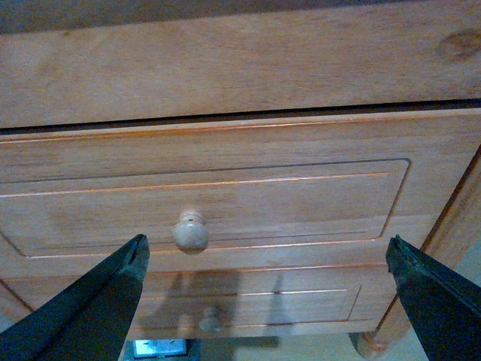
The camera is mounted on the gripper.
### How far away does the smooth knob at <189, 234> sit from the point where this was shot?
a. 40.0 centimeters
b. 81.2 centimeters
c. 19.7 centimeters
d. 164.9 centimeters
c.

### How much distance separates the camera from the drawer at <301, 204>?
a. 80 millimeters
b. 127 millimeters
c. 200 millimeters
c.

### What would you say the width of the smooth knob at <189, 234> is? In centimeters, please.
2.3 centimeters

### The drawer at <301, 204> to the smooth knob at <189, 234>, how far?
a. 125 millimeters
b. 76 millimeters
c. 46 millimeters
b.

